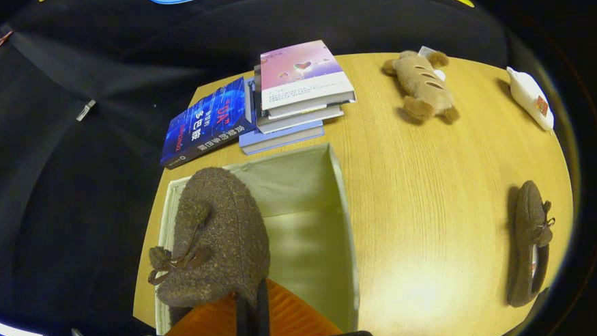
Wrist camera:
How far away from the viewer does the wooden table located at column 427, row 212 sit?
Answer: Approx. 304 mm.
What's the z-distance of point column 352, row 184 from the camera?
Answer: Approx. 370 mm.
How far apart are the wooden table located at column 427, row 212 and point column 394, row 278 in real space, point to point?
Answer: Approx. 124 mm.
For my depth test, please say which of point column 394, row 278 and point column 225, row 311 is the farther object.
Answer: Point column 394, row 278.
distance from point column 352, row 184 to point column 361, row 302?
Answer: Approx. 216 mm.
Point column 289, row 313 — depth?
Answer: Approx. 89 mm.
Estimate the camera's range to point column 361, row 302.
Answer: Approx. 262 mm.
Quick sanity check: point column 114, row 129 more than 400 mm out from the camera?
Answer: Yes.
